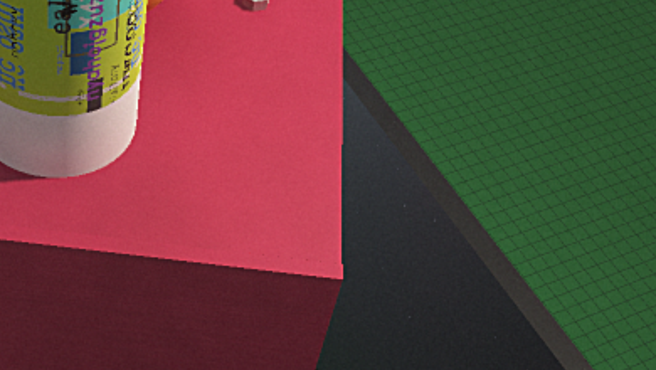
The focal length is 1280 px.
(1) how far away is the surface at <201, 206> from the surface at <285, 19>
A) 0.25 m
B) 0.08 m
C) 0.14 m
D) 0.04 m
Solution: C)
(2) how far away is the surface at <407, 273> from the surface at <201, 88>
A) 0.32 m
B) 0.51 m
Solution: B)
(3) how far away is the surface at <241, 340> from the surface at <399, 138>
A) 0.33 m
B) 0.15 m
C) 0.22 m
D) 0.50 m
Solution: D)
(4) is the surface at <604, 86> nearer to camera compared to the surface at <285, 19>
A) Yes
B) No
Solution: B)
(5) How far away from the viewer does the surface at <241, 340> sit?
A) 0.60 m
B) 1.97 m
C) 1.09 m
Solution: A)
